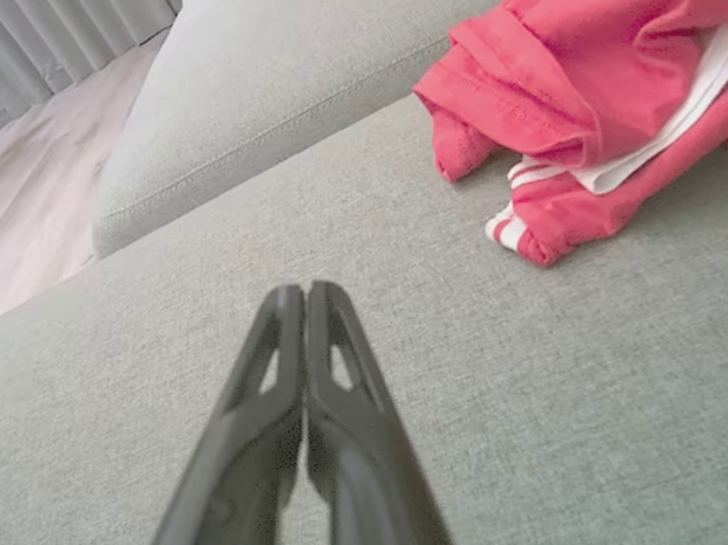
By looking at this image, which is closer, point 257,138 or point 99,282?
point 99,282

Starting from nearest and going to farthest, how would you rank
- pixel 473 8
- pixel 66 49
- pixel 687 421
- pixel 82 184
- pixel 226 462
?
pixel 226 462 → pixel 687 421 → pixel 473 8 → pixel 82 184 → pixel 66 49

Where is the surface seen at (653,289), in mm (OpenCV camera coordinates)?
(92, 5, 225)

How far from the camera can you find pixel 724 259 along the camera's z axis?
22.2 centimetres

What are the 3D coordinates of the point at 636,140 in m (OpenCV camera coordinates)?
(0.093, -0.046, 0.239)

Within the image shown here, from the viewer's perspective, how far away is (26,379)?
1.191ft

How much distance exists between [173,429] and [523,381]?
141mm

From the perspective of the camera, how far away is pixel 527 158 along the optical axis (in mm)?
289

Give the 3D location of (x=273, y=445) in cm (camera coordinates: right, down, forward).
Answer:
(-1.0, 2.0, 7.6)

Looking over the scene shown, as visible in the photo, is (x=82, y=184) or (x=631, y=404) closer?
(x=631, y=404)

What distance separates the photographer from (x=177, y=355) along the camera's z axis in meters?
0.309

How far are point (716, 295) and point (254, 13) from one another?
31.43 inches

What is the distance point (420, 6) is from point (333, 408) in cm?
63.5

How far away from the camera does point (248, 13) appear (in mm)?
891

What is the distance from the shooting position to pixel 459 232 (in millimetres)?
288

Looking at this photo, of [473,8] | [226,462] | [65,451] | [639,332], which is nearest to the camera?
[226,462]

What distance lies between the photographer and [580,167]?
9.89 inches

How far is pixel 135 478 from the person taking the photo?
0.260 m

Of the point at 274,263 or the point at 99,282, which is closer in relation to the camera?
the point at 274,263

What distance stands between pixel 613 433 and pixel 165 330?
0.719 feet

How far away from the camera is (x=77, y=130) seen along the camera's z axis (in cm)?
270.9

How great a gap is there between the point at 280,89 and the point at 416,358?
48.2 centimetres

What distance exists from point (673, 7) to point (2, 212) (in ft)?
8.240
